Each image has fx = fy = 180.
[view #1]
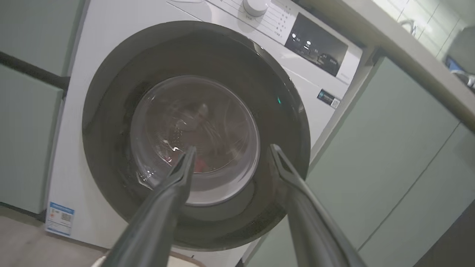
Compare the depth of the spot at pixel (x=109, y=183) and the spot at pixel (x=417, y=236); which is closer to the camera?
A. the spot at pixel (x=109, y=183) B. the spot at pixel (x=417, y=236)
A
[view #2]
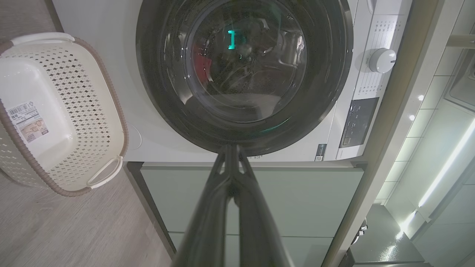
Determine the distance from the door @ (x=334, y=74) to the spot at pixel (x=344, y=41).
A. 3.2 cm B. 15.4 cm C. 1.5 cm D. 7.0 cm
D
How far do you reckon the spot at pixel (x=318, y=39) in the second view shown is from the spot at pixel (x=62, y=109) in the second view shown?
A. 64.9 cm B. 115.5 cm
A
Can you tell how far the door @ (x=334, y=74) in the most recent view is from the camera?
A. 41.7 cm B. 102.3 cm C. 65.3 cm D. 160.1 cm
A
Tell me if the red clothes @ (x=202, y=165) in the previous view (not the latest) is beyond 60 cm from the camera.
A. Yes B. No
B
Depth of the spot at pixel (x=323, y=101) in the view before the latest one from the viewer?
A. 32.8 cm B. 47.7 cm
B
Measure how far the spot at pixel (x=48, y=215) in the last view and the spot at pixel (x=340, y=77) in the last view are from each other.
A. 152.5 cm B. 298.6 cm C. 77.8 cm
C
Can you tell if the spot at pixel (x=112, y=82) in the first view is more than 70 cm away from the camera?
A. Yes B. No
B
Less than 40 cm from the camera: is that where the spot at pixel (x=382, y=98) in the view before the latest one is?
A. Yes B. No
B
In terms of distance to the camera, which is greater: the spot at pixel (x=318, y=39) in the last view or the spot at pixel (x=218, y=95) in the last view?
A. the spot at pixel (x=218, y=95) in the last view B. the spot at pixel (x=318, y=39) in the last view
A
